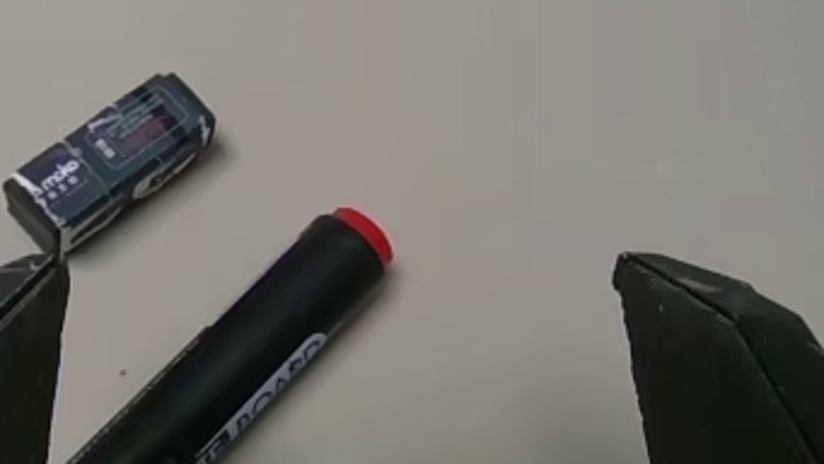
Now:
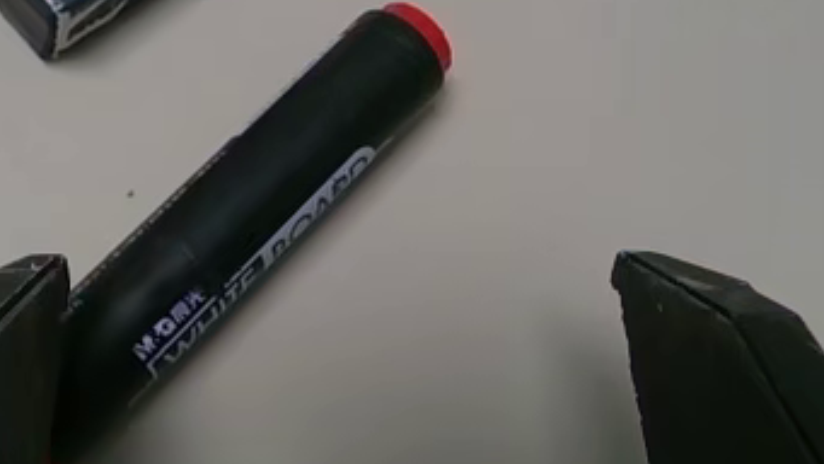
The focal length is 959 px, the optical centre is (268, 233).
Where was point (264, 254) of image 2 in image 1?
[230, 428]
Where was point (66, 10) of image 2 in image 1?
[68, 225]
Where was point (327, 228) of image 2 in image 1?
[285, 403]
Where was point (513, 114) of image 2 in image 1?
[449, 297]
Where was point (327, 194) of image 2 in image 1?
[284, 374]
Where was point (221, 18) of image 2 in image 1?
[199, 221]
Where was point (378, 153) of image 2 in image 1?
[329, 337]
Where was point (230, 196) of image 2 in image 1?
[201, 379]
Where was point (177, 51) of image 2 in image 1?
[162, 251]
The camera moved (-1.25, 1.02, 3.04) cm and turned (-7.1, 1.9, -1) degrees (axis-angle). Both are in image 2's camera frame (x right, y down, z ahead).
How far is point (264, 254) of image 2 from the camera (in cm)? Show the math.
Same point in image 1: (230, 428)
Lens distortion: small
Corrected for the turn = (230, 428) rotated by (7.1, -1.9, 1) degrees = (197, 306)
Parallax in x = 197 − 264 = -67 px
Pixels from centre = 197 − 268 = -71 px
Depth = (focal length × move right − pixels from centre × move ahead) ÷ parallax = (959 × (-1.25) − (-71) × 3.04) ÷ (-67) = (-1198.75 − (-215.84)) ÷ (-67) = -982.91 ÷ (-67) = 14.7 cm
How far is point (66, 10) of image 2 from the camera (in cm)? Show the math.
Same point in image 1: (68, 225)
Lens distortion: small
Corrected for the turn = (68, 225) rotated by (7.1, -1.9, 1) degrees = (34, 101)
Parallax in y = 101 − 10 = 91 px
Pixels from centre = 101 − 233 = -132 px
Depth = (focal length × move down − pixels from centre × move ahead) ÷ parallax = (959 × 1.02 − (-132) × 3.04) ÷ 91 = (978.18 − (-401.28)) ÷ 91 = 1379.46 ÷ 91 = 15.2 cm
